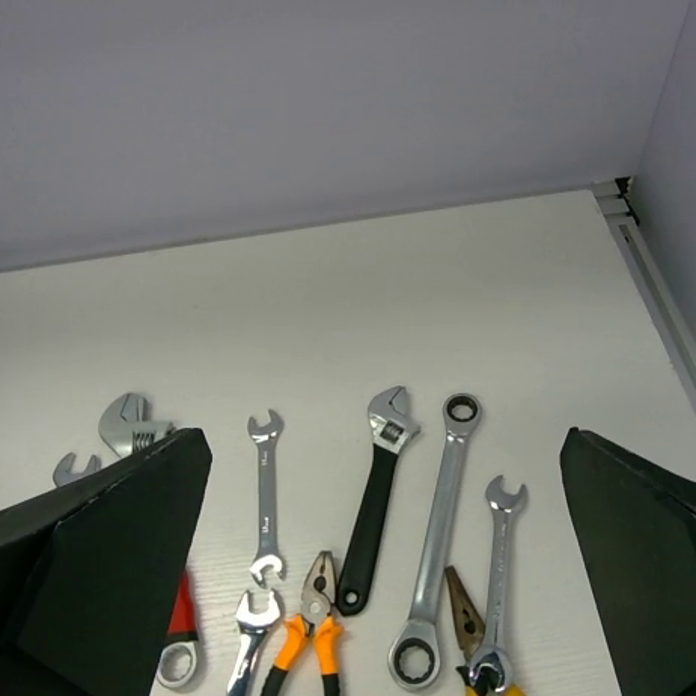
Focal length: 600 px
The translation of the black-handled adjustable wrench near (x=393, y=430) that puts it where the silver wrench near (x=461, y=410) is, in camera coordinates, is 0.058 m to the right, 0.015 m up and 0.015 m forward.
In the image, the sideways direction toward the open-end wrench near (x=262, y=436) for the gripper is left.
